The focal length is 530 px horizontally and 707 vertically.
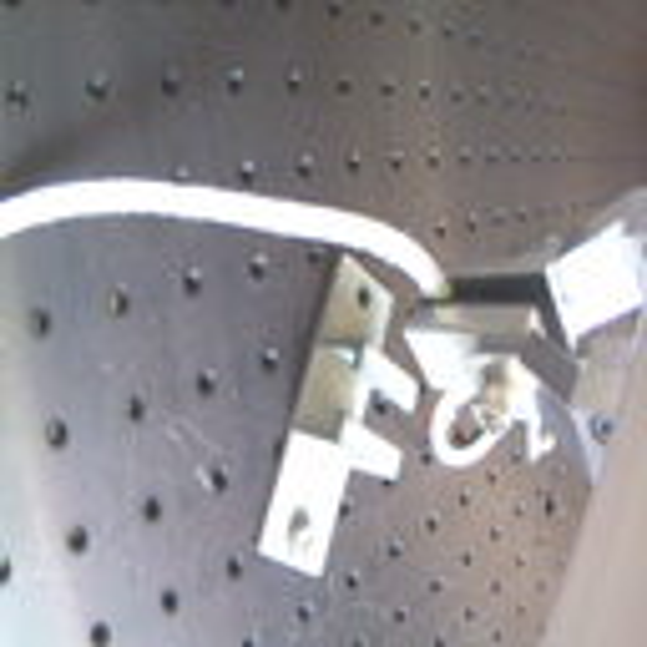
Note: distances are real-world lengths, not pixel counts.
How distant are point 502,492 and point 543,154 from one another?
0.157m

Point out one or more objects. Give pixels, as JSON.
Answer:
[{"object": "fixture", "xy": [341, 422]}, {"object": "cable", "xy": [229, 209]}]

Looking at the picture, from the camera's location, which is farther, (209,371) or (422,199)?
(422,199)

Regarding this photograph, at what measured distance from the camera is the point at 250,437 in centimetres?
17.9

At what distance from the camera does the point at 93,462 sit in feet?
0.481

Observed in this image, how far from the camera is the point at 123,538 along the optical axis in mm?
151

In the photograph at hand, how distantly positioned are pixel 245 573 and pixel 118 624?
0.153 ft

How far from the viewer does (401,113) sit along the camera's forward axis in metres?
0.228

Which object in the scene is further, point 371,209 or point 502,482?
point 502,482

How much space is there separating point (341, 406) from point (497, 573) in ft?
0.454

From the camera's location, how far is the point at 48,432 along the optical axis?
139mm

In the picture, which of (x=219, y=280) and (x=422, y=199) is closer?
(x=219, y=280)

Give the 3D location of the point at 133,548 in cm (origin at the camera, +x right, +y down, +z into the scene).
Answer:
(-5.8, 5.3, 15.3)

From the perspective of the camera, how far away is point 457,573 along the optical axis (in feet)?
0.810

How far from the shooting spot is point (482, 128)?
0.870 feet

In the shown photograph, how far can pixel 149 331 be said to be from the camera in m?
0.158

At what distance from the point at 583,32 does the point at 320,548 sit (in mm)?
352

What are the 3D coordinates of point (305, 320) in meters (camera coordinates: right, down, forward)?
(-0.005, 0.000, 0.194)
